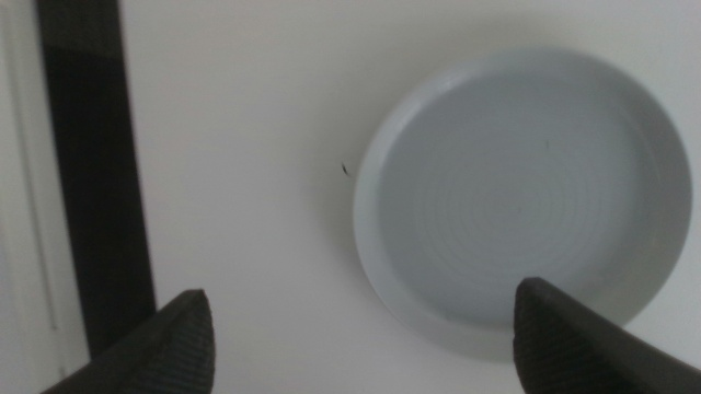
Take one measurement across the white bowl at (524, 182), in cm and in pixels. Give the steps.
Real size ≈ 18.3 cm
Opposite edges: (359, 250), (683, 149)
Size in pixels = √((683 − 359)² + (250 − 149)²) = 339 px
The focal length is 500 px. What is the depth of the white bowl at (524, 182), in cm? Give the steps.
Depth = focal length × real size / size in pixels = 500 × 18.3 / 339 = 27.0 cm
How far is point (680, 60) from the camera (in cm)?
27.5
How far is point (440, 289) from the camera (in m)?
0.297
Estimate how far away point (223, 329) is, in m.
0.314
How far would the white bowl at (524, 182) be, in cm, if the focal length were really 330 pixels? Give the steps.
Depth = focal length × real size / size in pixels = 330 × 18.3 / 339 = 17.8 cm
